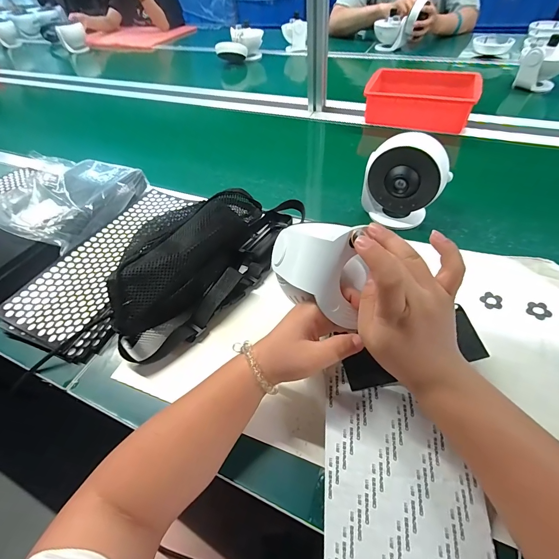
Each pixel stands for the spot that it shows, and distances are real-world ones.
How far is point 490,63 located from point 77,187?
1299 millimetres

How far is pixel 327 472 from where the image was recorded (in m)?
0.284

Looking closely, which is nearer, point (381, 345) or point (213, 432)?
point (381, 345)

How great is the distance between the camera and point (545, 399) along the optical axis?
0.338 metres

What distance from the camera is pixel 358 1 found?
1.311 meters

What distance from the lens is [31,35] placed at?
1.710 metres

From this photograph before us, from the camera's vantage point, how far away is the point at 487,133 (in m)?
0.751

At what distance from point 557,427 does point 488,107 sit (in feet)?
3.833

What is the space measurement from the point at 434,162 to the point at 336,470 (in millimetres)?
414

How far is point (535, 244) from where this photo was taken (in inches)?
18.94

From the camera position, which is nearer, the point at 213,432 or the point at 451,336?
the point at 451,336

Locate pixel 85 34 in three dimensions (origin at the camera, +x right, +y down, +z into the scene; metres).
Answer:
(-0.938, -1.186, 1.537)

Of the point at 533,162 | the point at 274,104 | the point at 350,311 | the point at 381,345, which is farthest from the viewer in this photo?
the point at 274,104

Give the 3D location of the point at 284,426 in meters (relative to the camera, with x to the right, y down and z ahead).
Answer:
(0.006, 0.154, 0.331)

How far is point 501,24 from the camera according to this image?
4.790 feet

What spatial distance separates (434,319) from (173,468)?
245 mm

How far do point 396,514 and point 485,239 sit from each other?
1.381 ft

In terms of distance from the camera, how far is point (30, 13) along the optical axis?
169.9 cm

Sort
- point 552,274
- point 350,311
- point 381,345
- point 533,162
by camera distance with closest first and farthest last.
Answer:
point 381,345, point 350,311, point 552,274, point 533,162

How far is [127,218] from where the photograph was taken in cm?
56.2

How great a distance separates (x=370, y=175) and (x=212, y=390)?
396mm

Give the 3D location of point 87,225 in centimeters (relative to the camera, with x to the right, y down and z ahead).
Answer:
(-31.7, -9.0, 52.5)

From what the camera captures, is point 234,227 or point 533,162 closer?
point 234,227
